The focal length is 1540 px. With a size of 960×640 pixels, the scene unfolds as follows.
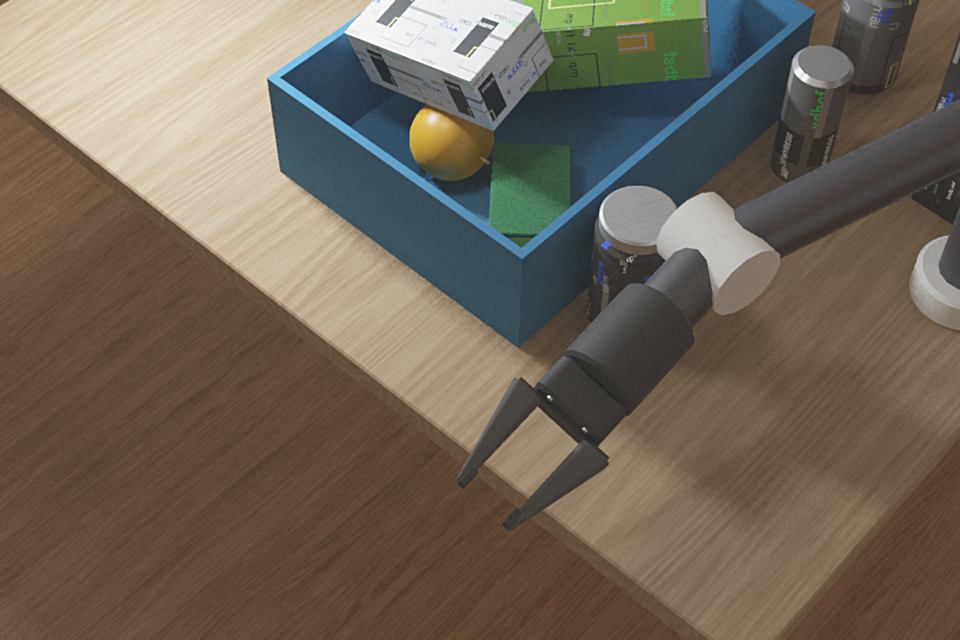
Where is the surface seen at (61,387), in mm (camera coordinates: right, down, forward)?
(-606, 98, 2234)

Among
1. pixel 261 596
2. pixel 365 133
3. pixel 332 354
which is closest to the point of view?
pixel 332 354

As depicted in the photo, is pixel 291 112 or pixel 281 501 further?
pixel 281 501

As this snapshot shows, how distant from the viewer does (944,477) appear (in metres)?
2.15

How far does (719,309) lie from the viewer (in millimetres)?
1173

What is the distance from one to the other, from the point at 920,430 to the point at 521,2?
0.53 m

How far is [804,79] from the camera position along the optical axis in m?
1.33

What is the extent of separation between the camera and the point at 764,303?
1351mm

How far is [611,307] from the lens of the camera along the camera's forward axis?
1.14m

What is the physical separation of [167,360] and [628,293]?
1.26m

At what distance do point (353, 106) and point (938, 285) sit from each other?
1.831 ft

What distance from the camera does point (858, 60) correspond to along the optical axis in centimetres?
147.1

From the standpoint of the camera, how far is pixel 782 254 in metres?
1.18

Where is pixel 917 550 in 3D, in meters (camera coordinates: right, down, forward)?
(0.590, 0.311, 2.080)

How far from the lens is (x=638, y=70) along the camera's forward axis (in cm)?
141.7

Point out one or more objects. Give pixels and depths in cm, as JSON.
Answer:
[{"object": "can", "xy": [811, 111], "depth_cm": 135.4}, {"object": "sponge", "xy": [528, 188], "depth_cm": 138.2}]

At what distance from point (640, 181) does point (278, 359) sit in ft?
3.47

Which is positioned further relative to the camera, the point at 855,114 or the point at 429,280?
the point at 855,114
